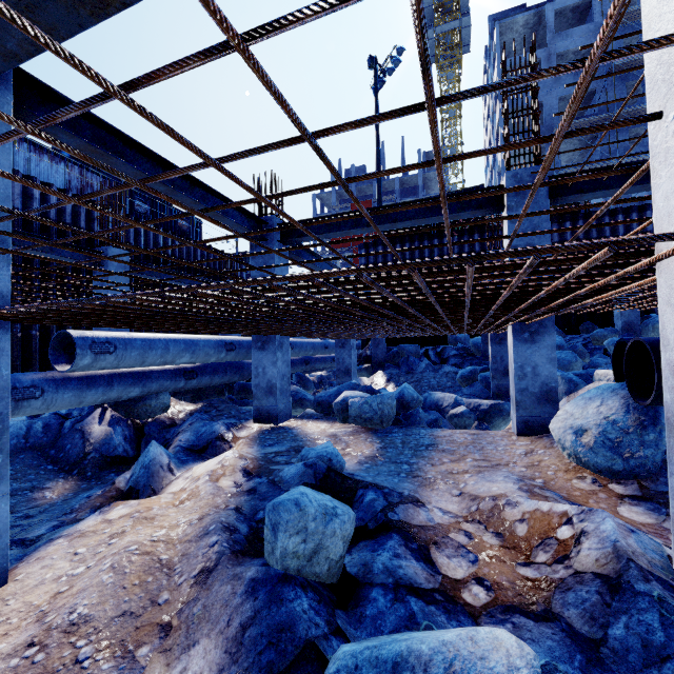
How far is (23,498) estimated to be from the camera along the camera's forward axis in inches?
197

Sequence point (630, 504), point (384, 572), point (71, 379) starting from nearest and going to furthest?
point (384, 572)
point (630, 504)
point (71, 379)

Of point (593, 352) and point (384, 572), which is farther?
point (593, 352)

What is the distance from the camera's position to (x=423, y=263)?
1.47m

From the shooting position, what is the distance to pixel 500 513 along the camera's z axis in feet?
9.85

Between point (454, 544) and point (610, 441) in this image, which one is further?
point (610, 441)

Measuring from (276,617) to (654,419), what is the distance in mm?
4037

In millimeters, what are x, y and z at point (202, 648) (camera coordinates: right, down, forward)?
(-778, 1804, 1953)

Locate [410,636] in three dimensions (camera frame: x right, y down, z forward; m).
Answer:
(0.32, 1.30, 1.46)

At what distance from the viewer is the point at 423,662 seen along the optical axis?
125 centimetres

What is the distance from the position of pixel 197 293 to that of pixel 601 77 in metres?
4.30

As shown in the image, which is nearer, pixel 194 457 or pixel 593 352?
pixel 194 457

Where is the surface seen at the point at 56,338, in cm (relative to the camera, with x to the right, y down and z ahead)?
(-458, 3, 550)

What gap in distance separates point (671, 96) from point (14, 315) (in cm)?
396

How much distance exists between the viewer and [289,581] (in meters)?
2.10

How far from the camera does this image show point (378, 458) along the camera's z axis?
455 centimetres

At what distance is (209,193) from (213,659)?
5880mm

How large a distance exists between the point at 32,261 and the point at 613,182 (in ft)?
51.3

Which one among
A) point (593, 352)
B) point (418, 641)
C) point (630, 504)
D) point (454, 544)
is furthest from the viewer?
point (593, 352)

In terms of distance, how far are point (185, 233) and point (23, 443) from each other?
1718 cm

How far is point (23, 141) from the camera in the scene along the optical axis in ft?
43.2

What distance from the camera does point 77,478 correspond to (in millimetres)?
5773

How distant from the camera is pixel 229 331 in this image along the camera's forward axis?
524 centimetres
